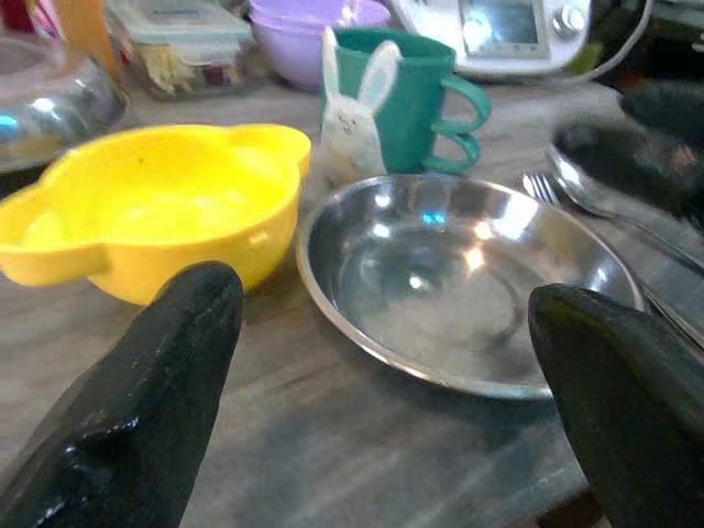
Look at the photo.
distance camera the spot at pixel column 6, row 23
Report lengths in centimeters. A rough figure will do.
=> It's roughly 39 cm from the lens.
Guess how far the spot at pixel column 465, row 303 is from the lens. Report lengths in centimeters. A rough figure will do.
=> The spot at pixel column 465, row 303 sits about 23 cm away.
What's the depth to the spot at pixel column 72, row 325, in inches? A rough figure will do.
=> Roughly 8 in.
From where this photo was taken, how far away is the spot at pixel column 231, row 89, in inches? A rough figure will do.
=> The spot at pixel column 231, row 89 sits about 17 in away.
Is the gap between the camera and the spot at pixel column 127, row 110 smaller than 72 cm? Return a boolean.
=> True
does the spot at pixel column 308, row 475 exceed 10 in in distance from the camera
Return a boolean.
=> False
